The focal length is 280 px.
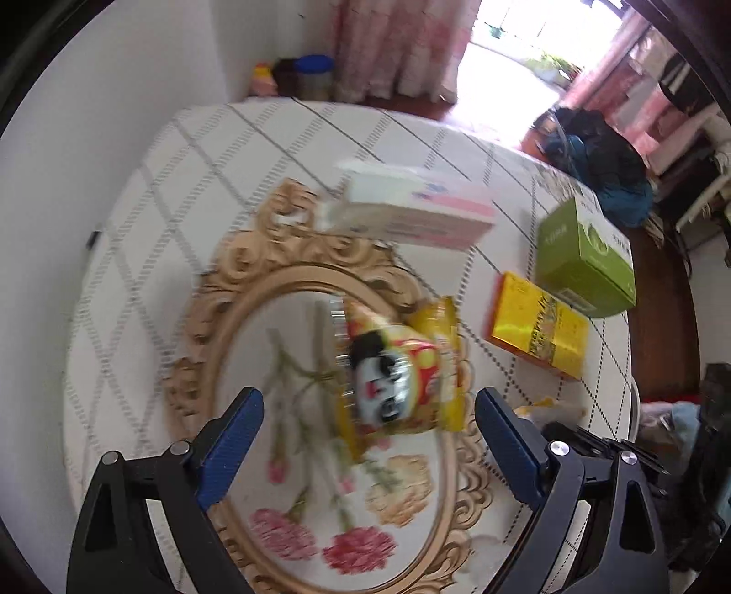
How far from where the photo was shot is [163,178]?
18.4cm

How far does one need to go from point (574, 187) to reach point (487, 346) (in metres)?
0.263

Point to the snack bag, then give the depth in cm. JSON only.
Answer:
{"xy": [402, 366], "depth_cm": 12.0}

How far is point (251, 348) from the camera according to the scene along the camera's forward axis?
0.531ft

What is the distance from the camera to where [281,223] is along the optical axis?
18.6cm

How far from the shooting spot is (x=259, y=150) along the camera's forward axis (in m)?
0.202

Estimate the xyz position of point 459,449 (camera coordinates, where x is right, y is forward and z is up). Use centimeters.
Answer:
(6.0, 16.2, -9.2)

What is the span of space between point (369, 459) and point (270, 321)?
10.5 centimetres

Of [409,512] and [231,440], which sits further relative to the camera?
[409,512]

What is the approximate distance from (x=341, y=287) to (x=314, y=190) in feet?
0.268

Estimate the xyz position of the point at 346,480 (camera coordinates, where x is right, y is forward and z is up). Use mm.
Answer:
(-14, 149, -104)

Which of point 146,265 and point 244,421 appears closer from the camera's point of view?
point 244,421

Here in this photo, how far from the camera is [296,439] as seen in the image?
5.98 inches

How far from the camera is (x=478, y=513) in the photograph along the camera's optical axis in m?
0.151

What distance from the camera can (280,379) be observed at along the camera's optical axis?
16.0 centimetres

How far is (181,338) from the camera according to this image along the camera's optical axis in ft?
0.511

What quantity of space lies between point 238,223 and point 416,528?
0.248 m

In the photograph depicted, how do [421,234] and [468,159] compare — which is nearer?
[421,234]
